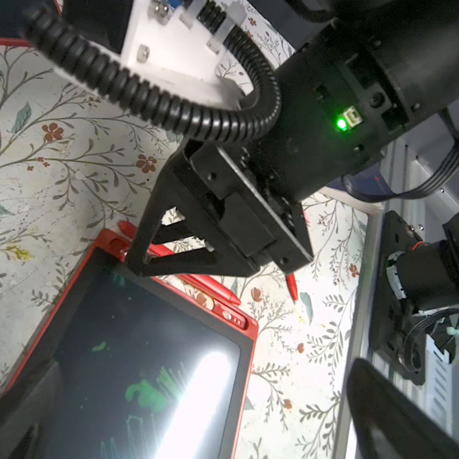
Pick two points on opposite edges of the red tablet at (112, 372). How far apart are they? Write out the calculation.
Real size ≈ 14.4 cm
Edge pixels: (40, 328), (234, 448)
Size in the image = √((234 − 40)² + (448 − 328)²) = 228 px
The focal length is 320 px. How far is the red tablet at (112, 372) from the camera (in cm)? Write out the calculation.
Distance = focal length × real size ÷ size in the image = 320 × 14.4 ÷ 228 = 20.2 cm
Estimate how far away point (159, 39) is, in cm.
12.5
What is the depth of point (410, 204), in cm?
48.2
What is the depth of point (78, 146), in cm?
24.6
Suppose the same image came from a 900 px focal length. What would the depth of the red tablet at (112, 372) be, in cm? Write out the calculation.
Distance = focal length × real size ÷ size in the image = 900 × 14.4 ÷ 228 = 56.8 cm
